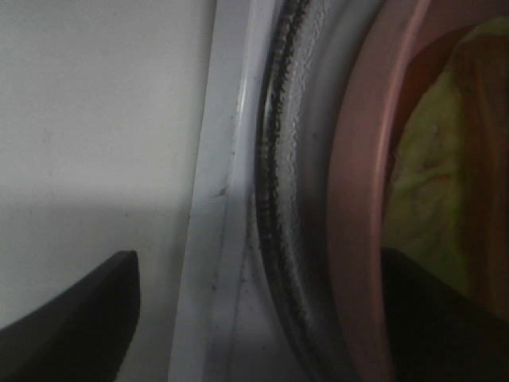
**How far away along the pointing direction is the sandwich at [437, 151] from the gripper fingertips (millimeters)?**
25 millimeters

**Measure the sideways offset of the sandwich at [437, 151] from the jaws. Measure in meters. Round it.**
Right 0.06 meters

